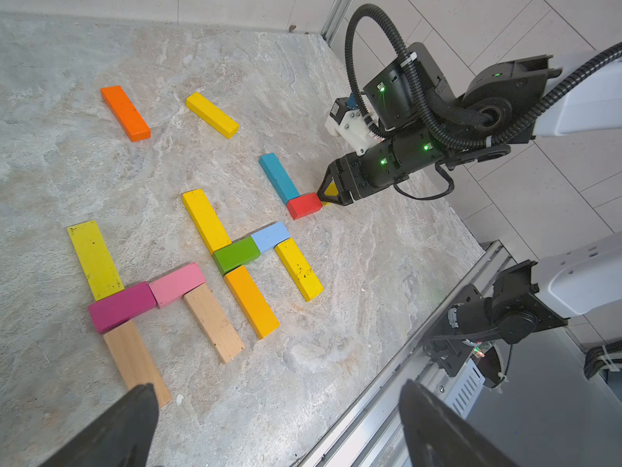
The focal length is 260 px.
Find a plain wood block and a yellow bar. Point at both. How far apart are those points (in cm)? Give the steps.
Plain wood block: at (200, 301), depth ≈ 31.6 cm
Yellow bar: at (85, 236), depth ≈ 29.5 cm
Offset in the image plane ≈ 14.3 cm
Depth offset = 31.6 − 29.5 = 2.1 cm
Total distance = √(offset in the image plane² + depth offset²) = √(14.3² + 2.1²) = 14.5 cm
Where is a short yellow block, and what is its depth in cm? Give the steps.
Position in the image: (208, 111)
Opposite edges: (189, 96), (235, 133)
Size in pixels = √((235 − 189)² + (133 − 96)²) = 59 px
Actual size ≈ 9.5 cm
Depth = focal length × actual size ÷ size in pixels = 260 × 9.5 ÷ 59 = 41.9 cm
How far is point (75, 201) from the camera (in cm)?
31.2
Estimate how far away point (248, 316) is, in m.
0.332
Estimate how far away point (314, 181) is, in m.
0.483
